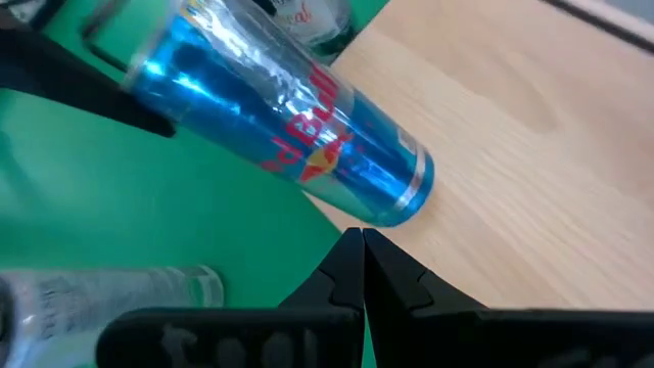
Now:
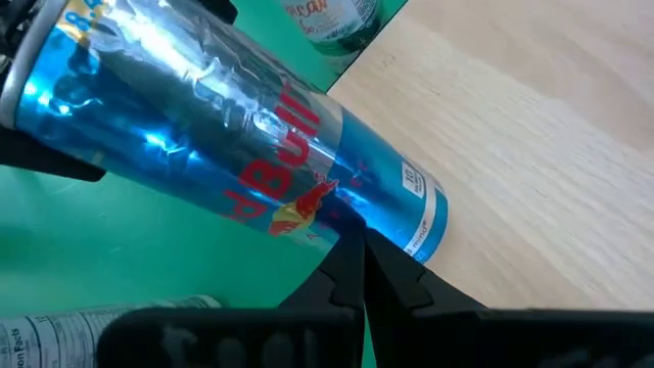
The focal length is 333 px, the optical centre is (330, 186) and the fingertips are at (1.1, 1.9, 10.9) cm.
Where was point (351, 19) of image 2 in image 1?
[330, 28]
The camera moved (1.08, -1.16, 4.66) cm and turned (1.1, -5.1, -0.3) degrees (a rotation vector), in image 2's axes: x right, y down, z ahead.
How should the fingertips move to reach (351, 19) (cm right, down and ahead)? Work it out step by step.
Match in image 1: (330, 28)
Lens distortion: small
Corrected for the turn = (330, 28) rotated by (-1.1, 5.1, 0.3) degrees = (360, 35)
Disparity in y = 35 - 19 = 16 px
Pixels from centre = 35 - 186 = -151 px
Depth = (focal length × move down - pixels from centre × move ahead) / disparity = (333 × (-1.16) - (-151) × 4.66) / 16 = (-386.28 - (-703.66)) / 16 = 317.38 / 16 = 19.8 cm
Right of the camera = (x - centre x) × depth / focal length = (351 - 330) × 19.8 / 333 = 1.2 cm
Down from the camera = (y - centre y) × depth / focal length = (19 - 186) × 19.8 / 333 = -9.9 cm
From the fingertips = (right, down, depth) - fingertips = (1.2, -9.9, 19.8) - (1.1, 1.9, 10.9) = (0.1, -11.8, 8.9) cm
Would closing now pinch that exact spot? no
